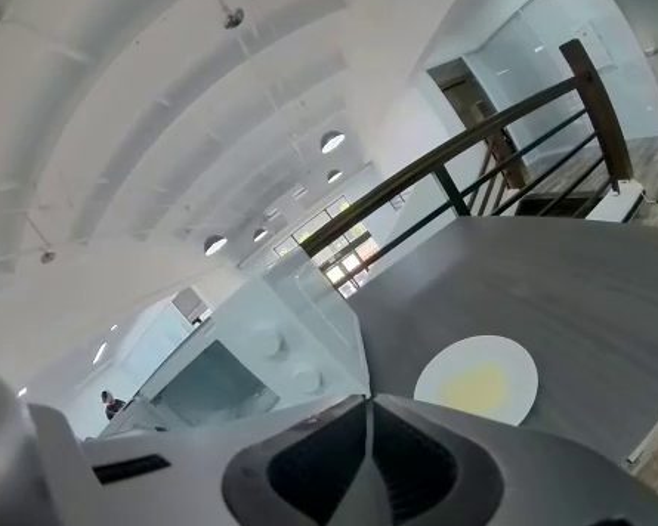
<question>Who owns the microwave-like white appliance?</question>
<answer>The photo can't tell that.</answer>
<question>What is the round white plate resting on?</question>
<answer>The plate is on a grey tabletop.</answer>
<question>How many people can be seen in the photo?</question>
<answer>There is one person visible, in the background.</answer>
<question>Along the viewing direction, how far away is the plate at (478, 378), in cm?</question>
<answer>Depth: 21.9 centimetres.</answer>
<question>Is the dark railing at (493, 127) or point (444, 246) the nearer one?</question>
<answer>Going with point (444, 246).</answer>
